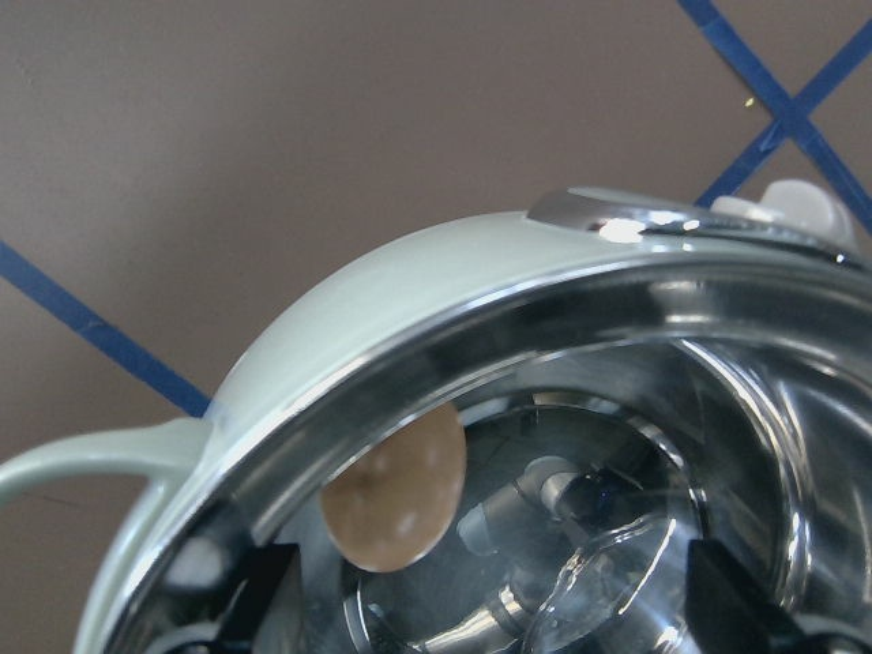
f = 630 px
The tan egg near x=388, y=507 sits 0.029 m from the gripper's fingertips.
